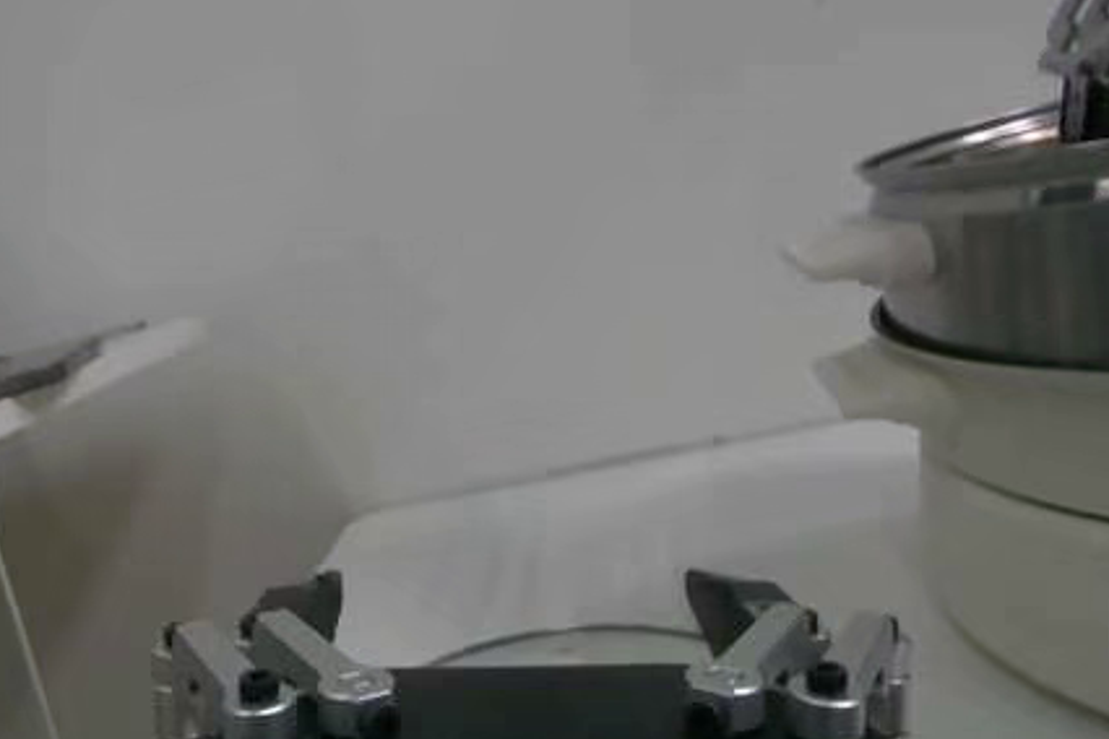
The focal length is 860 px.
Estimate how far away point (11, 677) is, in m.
0.894
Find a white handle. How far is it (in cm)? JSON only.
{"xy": [876, 253], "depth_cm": 33.4}
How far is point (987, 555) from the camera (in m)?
0.343
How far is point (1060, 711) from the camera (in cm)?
33.6
